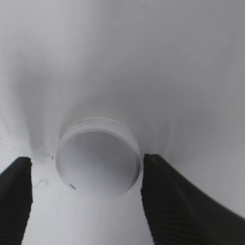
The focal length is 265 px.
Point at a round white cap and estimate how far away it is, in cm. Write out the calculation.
Pixel: (98, 156)
Opposite edges: (62, 136), (137, 179)
Apparent size = √((137 - 62)² + (179 - 136)²) = 86 px
True size ≈ 3.6 cm
Distance from the camera = focal length × true size / apparent size = 265 × 3.6 / 86 = 11.1 cm
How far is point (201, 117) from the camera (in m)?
0.107
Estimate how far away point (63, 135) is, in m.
0.114
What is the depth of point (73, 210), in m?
0.131
